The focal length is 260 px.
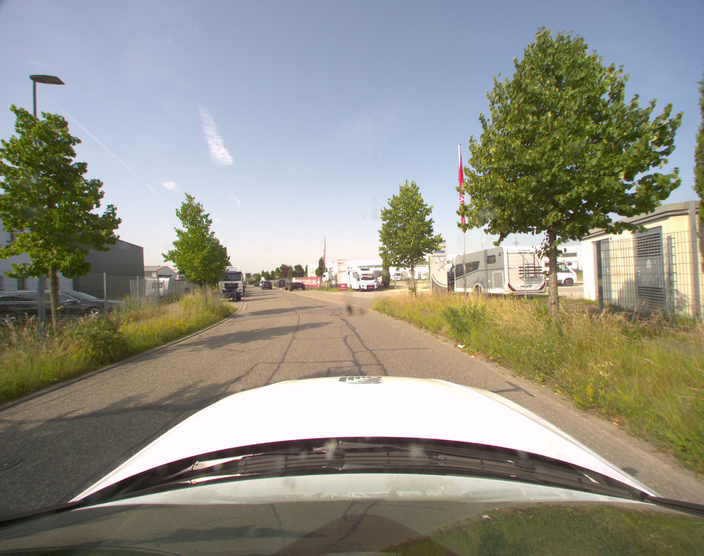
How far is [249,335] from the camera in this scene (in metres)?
7.91

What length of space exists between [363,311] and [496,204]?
879 cm

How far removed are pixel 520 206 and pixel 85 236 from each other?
9062 millimetres

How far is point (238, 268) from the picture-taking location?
3268 centimetres

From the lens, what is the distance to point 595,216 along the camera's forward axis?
4109mm

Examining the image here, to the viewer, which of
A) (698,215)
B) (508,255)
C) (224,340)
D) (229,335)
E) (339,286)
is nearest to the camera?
(698,215)

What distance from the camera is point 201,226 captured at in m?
12.1

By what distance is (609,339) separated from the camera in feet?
14.2

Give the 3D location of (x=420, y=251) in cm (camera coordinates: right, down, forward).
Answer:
(287, -112, 1184)

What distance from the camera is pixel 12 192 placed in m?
4.76

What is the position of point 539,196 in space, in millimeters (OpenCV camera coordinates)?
(2817, -1221, 4060)

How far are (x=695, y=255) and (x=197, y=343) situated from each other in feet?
41.4

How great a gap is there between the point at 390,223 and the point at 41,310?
40.2 ft

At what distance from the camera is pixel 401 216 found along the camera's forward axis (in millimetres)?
11678

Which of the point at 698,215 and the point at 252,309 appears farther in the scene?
the point at 252,309

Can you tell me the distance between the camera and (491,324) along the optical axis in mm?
5022

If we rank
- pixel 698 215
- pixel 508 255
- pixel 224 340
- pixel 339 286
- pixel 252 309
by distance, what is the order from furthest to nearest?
pixel 339 286 → pixel 252 309 → pixel 508 255 → pixel 224 340 → pixel 698 215

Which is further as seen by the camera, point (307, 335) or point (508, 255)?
point (508, 255)

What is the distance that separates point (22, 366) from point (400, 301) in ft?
34.3

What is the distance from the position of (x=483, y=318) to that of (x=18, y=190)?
363 inches

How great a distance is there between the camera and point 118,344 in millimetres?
5791

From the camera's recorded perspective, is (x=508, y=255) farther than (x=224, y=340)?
Yes

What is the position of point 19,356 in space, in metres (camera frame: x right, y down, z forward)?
(-6.12, 1.42, 4.77)
